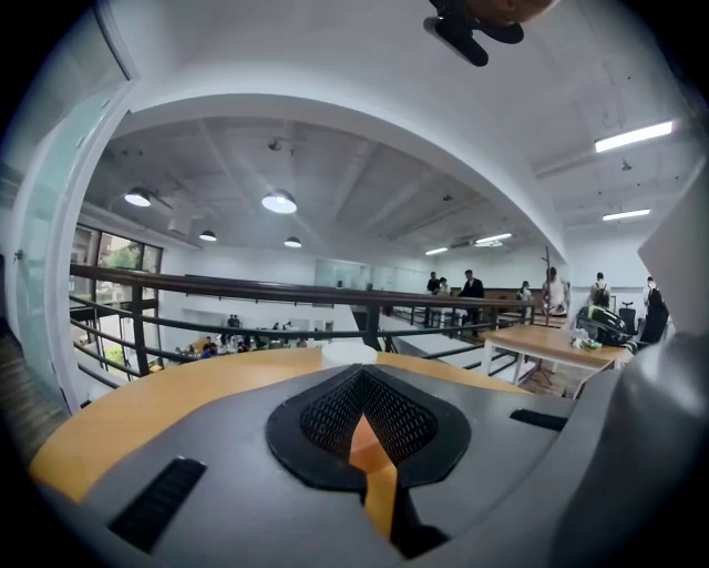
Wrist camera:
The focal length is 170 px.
**Question:** what depth is the spot at <404, 229> at
Roughly is fine.
**Answer:** 5.5 m

**Question:** Could you estimate how far the spot at <437, 365> is from the camera? Roughly is fine.
**Answer:** 0.5 m

**Question:** Tell me how far into the scene the spot at <476, 233> sits, measured from the camera. Roughly is fine.
**Answer:** 4.9 m

